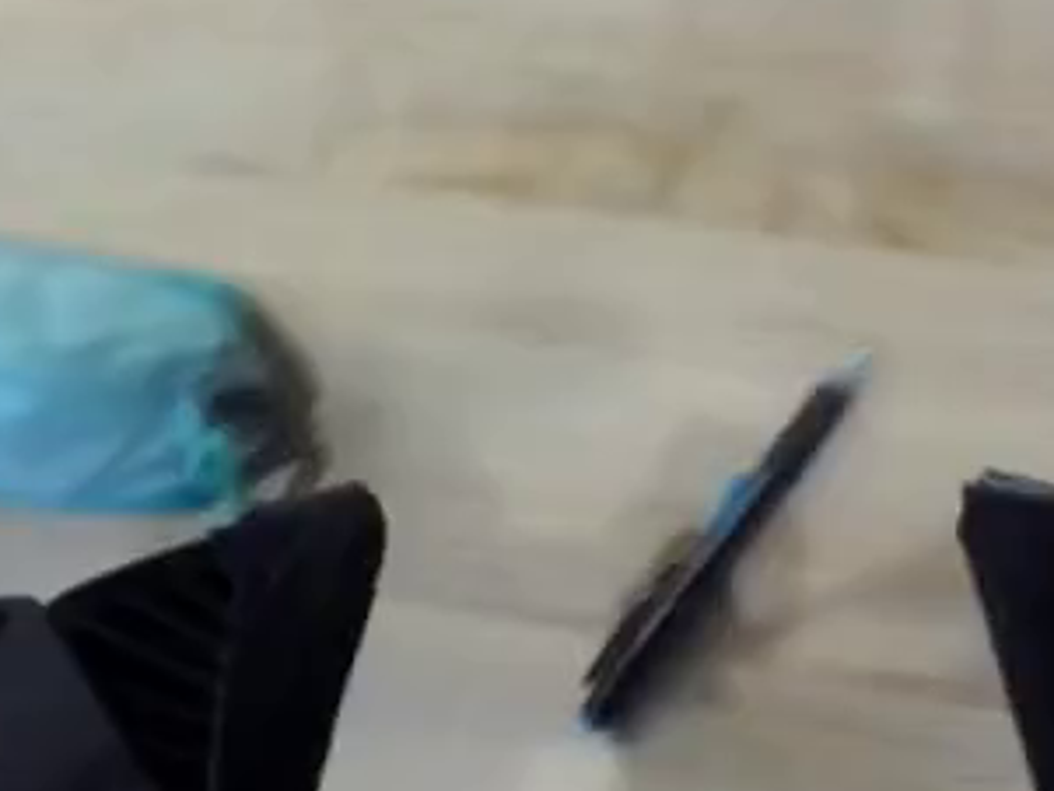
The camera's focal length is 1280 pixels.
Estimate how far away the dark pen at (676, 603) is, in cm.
38.7
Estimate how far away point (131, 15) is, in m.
0.447
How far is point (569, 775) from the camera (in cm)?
38.9
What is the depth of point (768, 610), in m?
0.389
